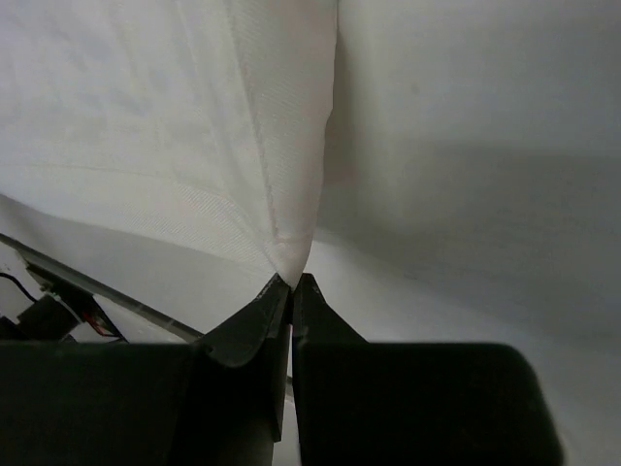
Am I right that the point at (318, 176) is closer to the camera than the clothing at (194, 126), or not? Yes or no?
Yes.

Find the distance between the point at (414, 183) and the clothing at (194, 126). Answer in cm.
10 centimeters.

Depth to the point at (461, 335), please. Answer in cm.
17 centimeters.

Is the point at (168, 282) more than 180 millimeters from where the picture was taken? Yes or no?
Yes.

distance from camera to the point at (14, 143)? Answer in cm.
29 centimeters.

